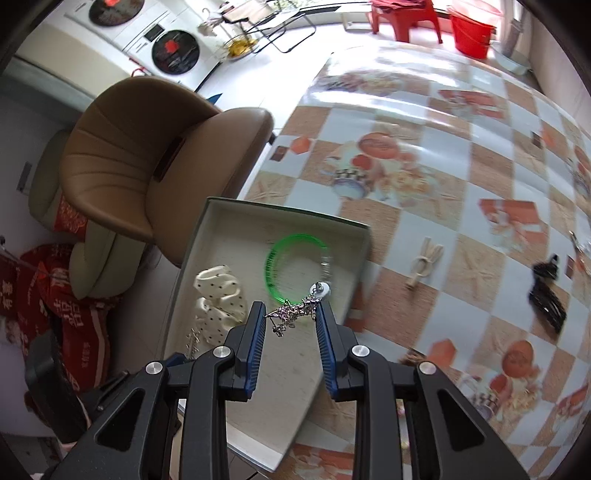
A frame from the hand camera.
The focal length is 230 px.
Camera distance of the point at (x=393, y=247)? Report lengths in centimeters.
21.5 cm
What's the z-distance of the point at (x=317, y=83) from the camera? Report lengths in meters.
0.302 m
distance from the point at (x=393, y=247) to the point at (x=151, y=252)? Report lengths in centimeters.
149.1 cm
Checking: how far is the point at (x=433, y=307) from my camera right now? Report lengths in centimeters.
18.5 cm
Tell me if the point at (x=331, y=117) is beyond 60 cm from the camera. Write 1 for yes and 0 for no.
0
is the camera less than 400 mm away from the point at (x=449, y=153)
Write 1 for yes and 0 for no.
1
